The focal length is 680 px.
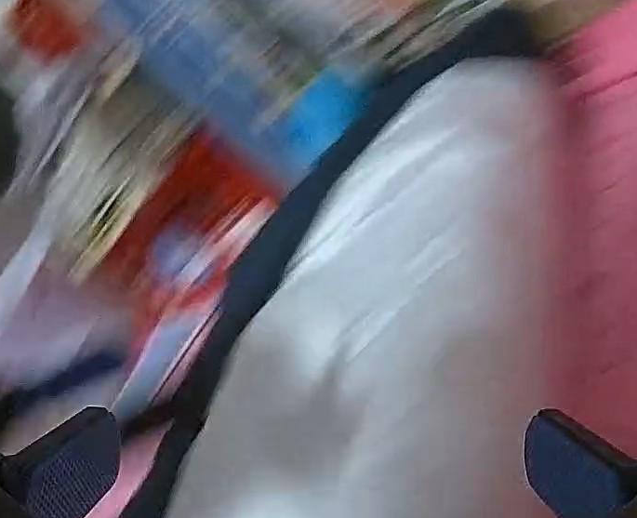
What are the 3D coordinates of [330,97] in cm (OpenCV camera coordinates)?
(0.9, -11.9, 50.7)

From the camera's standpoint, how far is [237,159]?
0.601 metres

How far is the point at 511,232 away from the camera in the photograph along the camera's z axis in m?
0.245

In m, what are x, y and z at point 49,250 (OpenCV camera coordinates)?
(-0.323, -0.010, 0.801)

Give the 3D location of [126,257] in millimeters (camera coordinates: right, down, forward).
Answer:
(-219, -2, 778)

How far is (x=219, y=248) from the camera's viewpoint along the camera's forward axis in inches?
27.47

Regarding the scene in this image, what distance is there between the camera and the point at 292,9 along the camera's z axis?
51.2 centimetres

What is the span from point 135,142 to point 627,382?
0.466 meters

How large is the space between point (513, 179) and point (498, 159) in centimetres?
1.3

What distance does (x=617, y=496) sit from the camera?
102mm

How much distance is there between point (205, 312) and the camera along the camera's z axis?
2.268ft

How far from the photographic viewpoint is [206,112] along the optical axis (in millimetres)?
579

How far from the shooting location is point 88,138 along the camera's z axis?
590 mm

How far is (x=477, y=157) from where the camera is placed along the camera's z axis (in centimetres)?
27.7

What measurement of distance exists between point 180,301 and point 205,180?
0.210 m

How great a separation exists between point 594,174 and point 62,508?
0.846 feet
